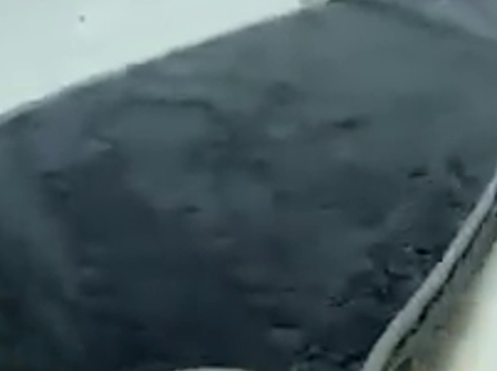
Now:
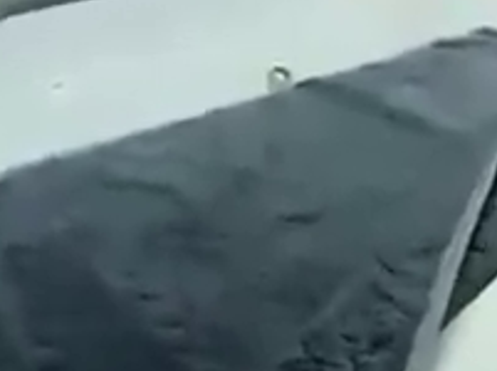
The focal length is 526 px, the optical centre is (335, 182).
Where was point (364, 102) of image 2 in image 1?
[401, 14]
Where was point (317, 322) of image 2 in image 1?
[382, 234]
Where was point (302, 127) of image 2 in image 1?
[340, 39]
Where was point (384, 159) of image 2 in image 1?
[427, 67]
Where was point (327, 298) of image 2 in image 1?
[382, 202]
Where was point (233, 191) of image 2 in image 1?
[275, 102]
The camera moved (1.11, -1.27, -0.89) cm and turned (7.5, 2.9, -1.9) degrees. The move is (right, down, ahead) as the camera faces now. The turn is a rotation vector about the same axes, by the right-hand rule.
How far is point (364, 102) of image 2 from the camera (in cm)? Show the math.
In image 1: (401, 14)
Lens distortion: too large to triangulate
Estimated depth ≈ 42.8 cm
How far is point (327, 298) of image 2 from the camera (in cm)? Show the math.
In image 1: (382, 202)
Lens distortion: small
Without the rotation = (382, 202) rotated by (-7.5, -2.9, 1.9) degrees = (354, 273)
Shift in x = 354 - 327 = 27 px
Pixels from centre = 354 - 335 = 19 px
Depth = (focal length * move right - pixels from centre * move ahead) / shift = (526 * 1.11 - 19 * (-0.89)) / 27 = (583.86 - (-16.91)) / 27 = 600.77 / 27 = 22.3 cm
